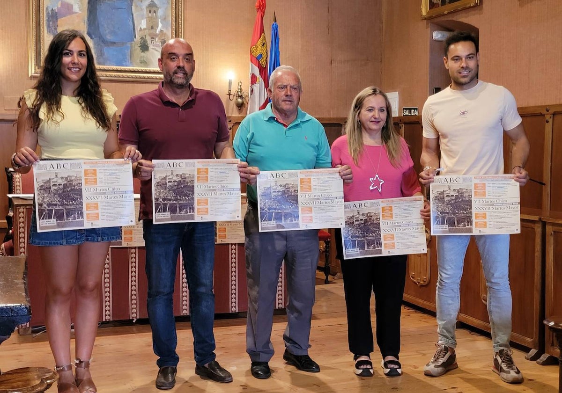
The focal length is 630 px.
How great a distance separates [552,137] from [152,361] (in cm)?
325

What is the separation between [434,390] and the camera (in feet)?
10.1

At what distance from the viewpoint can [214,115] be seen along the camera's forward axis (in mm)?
2975

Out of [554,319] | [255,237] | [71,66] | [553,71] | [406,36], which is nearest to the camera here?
[554,319]

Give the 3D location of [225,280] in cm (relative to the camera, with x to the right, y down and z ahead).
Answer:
(-39, 59, 442)

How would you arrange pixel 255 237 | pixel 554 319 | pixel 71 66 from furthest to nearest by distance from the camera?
pixel 255 237 → pixel 71 66 → pixel 554 319

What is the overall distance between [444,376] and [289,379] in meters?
0.82

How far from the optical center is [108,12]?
250 inches

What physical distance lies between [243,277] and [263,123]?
5.54 feet

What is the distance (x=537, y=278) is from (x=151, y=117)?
2.37 m

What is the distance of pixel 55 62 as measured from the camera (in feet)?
8.65

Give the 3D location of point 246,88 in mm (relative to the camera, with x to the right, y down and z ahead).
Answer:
(-384, -1194, 6953)

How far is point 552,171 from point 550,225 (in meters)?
1.21

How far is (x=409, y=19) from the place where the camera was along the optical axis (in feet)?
22.2

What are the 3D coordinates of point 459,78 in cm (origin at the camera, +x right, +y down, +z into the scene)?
(89, -59, 315)

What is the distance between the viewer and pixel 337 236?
125 inches

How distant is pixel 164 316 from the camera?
302 centimetres

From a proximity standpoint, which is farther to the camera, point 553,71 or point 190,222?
point 553,71

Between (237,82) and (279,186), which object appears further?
(237,82)

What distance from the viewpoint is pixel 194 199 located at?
2.91 metres

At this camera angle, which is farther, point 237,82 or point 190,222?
point 237,82

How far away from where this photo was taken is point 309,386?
10.3ft

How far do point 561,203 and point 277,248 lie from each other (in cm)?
253
